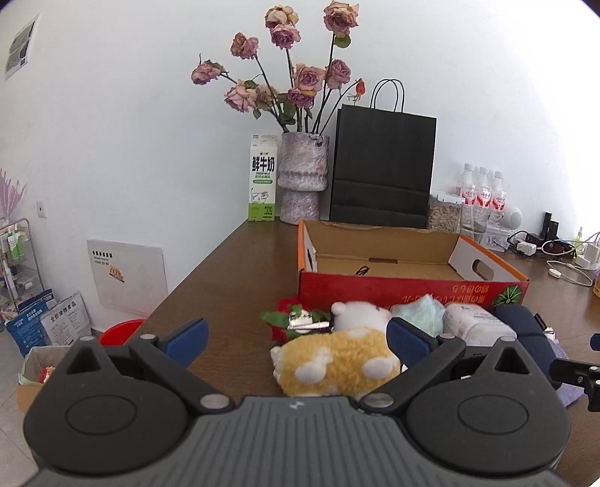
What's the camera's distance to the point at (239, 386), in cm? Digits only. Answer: 22.2
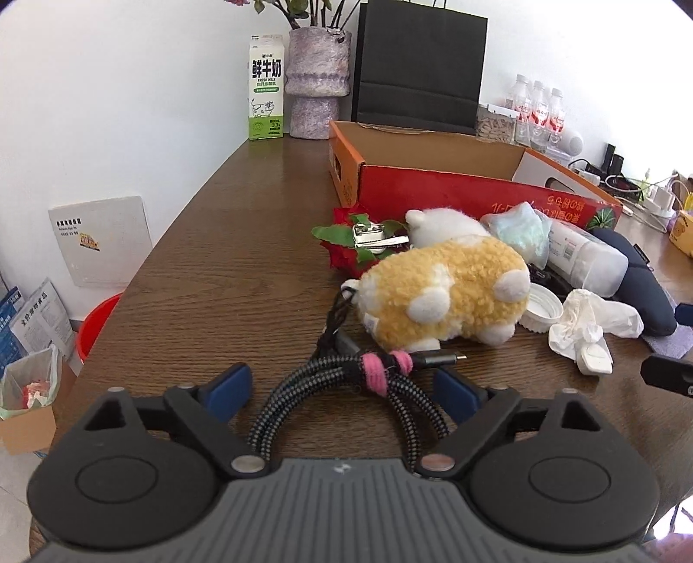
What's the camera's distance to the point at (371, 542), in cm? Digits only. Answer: 3.9
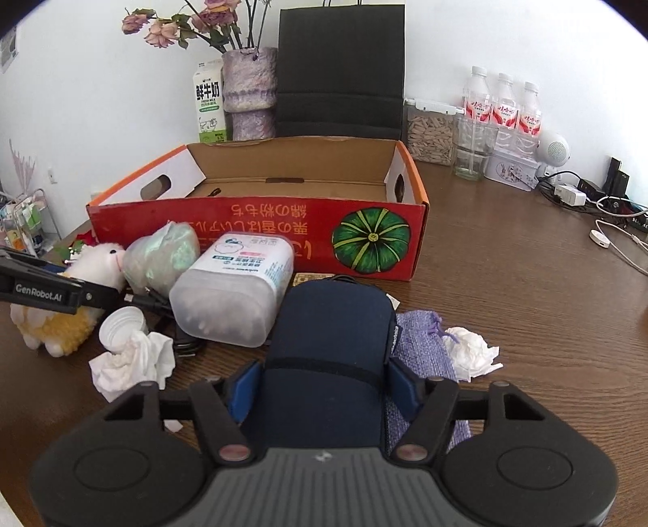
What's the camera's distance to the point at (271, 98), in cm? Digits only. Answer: 53.6
